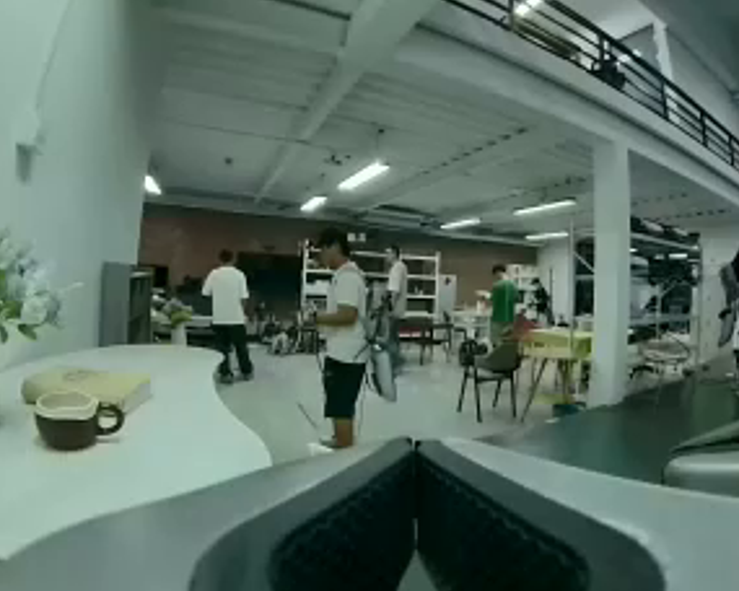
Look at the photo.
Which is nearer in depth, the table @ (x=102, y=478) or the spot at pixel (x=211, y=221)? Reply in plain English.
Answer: Between the table @ (x=102, y=478) and the spot at pixel (x=211, y=221), the one more in the foreground is the table @ (x=102, y=478).
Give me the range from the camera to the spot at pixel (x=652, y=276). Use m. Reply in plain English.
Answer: The estimated depth of the spot at pixel (x=652, y=276) from the camera is 3.35 m.
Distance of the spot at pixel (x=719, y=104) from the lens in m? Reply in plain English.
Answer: The scene depth at the spot at pixel (x=719, y=104) is 4.56 m.
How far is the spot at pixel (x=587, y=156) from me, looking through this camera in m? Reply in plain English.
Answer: From the lens, the spot at pixel (x=587, y=156) is about 3.86 m away.
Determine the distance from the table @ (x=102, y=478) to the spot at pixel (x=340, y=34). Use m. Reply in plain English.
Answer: The straight-line distance between the table @ (x=102, y=478) and the spot at pixel (x=340, y=34) is 2.39 m.
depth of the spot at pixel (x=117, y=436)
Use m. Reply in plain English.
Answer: The image puts the spot at pixel (x=117, y=436) at a depth of 0.59 m.
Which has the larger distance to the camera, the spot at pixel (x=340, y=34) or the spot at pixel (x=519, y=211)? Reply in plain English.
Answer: Given the spot at pixel (x=340, y=34) and the spot at pixel (x=519, y=211), the farther one from the lens is the spot at pixel (x=519, y=211).
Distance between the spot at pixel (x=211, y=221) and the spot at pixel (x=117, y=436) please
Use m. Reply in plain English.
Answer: As the crow flies, the spot at pixel (x=211, y=221) to the spot at pixel (x=117, y=436) is 5.01 m.
